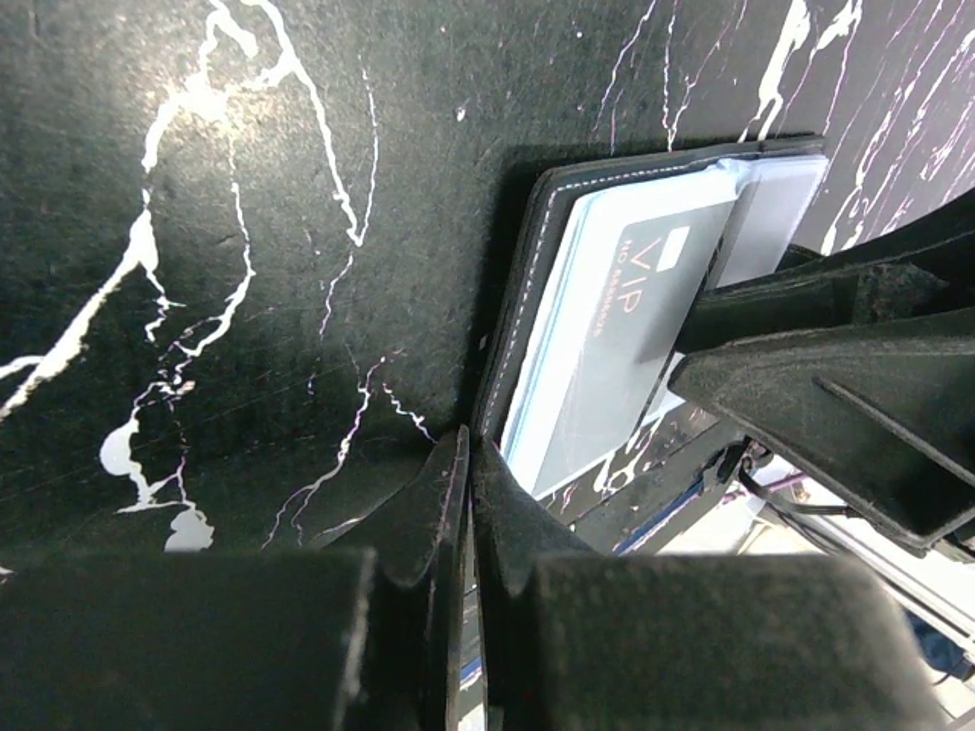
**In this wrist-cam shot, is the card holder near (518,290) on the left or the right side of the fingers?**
From what I can see, right.

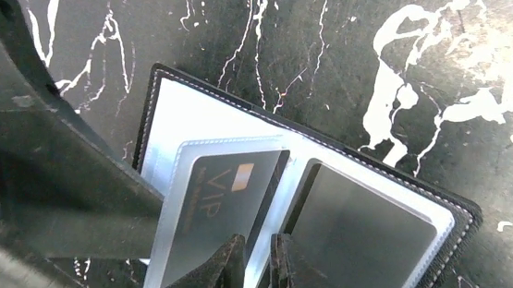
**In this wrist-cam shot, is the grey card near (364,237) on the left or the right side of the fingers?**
From what I can see, right.

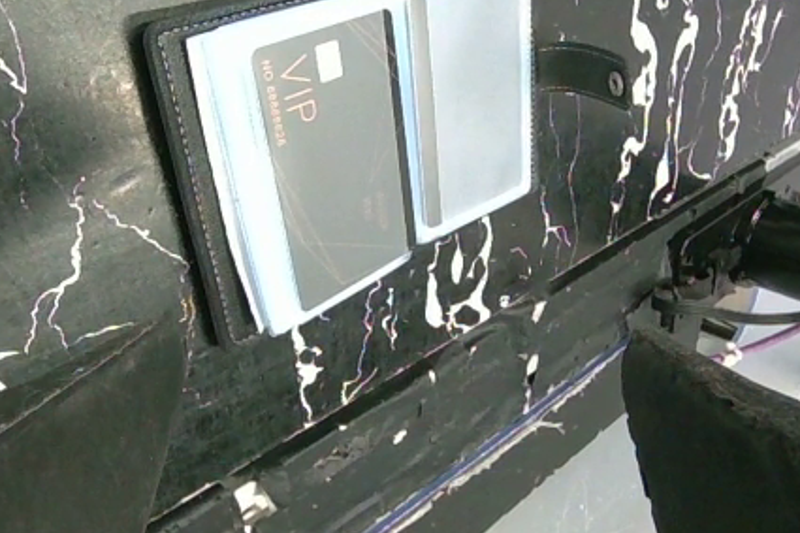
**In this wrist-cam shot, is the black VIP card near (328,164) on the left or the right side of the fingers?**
From what I can see, left.

